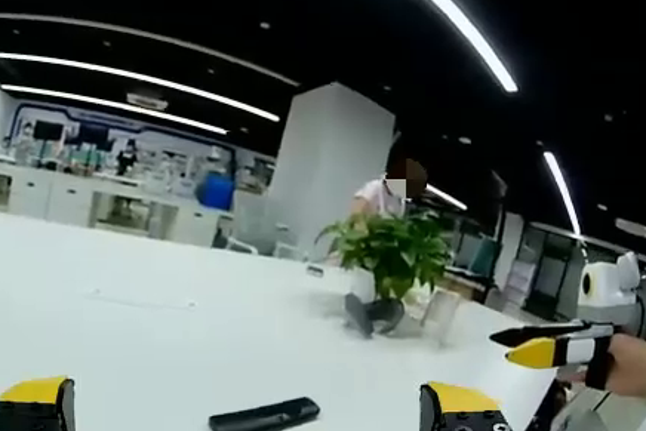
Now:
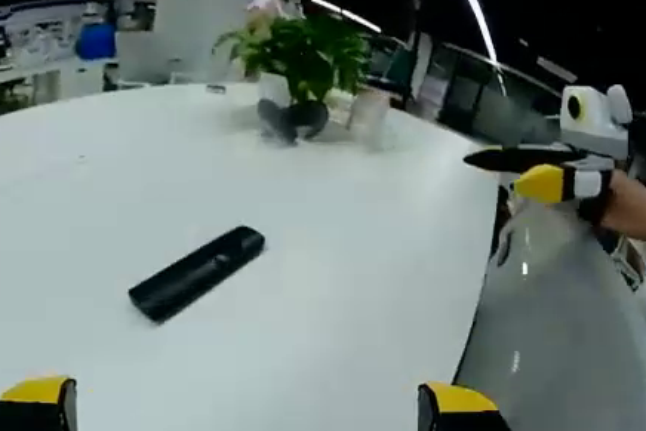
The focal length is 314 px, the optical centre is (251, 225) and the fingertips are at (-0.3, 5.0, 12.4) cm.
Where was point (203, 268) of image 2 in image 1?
[269, 418]
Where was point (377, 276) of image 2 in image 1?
out of view
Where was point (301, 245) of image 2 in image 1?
[350, 422]
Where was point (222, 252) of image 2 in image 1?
[285, 412]
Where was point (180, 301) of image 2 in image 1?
out of view
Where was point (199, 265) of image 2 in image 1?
[266, 416]
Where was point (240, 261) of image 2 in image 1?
[297, 421]
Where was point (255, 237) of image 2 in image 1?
[313, 407]
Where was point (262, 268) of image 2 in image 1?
out of view
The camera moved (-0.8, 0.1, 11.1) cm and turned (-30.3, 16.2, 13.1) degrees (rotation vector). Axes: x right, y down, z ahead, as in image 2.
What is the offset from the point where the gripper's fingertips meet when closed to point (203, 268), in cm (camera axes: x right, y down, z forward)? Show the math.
In image 1: (269, 418)
Lens distortion: too large to triangulate
Depth by eye ~ 29.3 cm
Right of the camera = (x - centre x) * depth / focal length = (203 - 251) * 29.3 / 314 = -4.5 cm
Down from the camera = (y - centre y) * depth / focal length = (268 - 225) * 29.3 / 314 = 4.0 cm
From the fingertips = (right, down, depth) - fingertips = (-4.5, 4.0, 29.3) - (-0.3, 5.0, 12.4) = (-4.2, -1.0, 16.9) cm
Would closing now pinch that exact spot? no
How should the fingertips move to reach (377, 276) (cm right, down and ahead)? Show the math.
In image 1: out of view, so can't triangulate
Depth by eye ~ 33.8 cm
Right of the camera ~ 14.5 cm
Down from the camera ~ 5.9 cm
From the fingertips = (right, down, depth) - fingertips = (14.5, 5.9, 33.8) - (-0.3, 5.0, 12.4) = (14.8, 0.9, 21.4) cm
Would closing now pinch that exact spot? no
